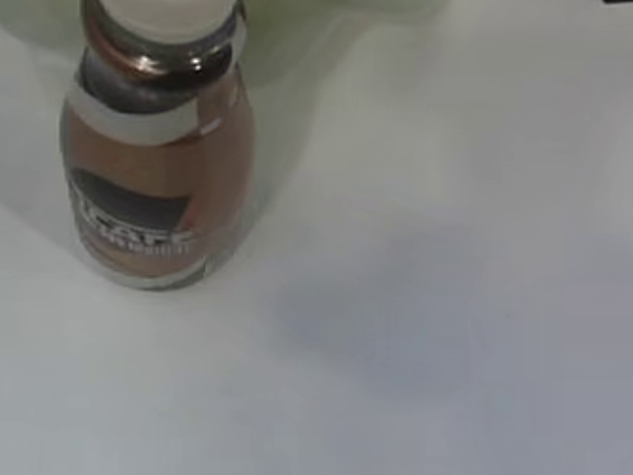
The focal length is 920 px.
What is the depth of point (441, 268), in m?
0.37
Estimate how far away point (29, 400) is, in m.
0.33
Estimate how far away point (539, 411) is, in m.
0.36
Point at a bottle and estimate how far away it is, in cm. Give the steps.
Position in the image: (159, 134)
Edge pixels: (61, 122), (253, 122)
Apparent size = 253 − 61 = 192 px
Real size ≈ 5.3 cm
Depth = focal length × real size ÷ apparent size = 920 × 5.3 ÷ 192 = 25.4 cm
